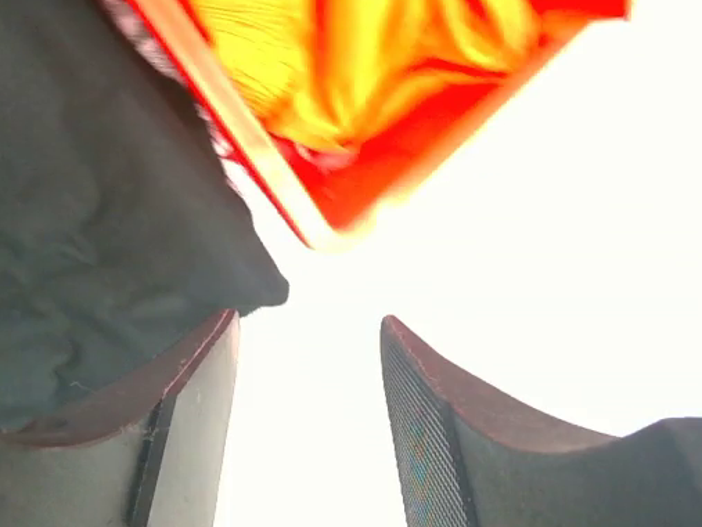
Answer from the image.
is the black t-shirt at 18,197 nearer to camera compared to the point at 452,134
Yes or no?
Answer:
yes
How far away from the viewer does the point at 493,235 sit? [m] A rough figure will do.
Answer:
0.42 m.
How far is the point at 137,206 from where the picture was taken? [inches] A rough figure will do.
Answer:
I'd estimate 10 in.
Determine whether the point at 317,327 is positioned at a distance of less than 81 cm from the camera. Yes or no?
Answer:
yes
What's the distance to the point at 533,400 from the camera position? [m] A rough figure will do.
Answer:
I'd say 0.48 m.
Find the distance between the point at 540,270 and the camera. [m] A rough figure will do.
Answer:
Around 0.45 m.
